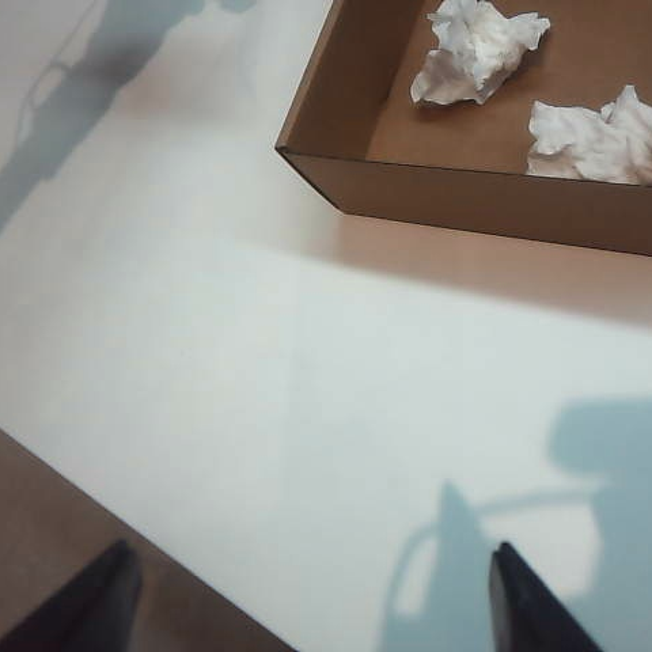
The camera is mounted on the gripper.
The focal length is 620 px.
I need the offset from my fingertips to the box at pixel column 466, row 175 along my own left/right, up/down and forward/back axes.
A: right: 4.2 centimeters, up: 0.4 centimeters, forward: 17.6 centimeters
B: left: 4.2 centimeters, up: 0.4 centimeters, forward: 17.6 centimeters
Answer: A: right: 4.2 centimeters, up: 0.4 centimeters, forward: 17.6 centimeters
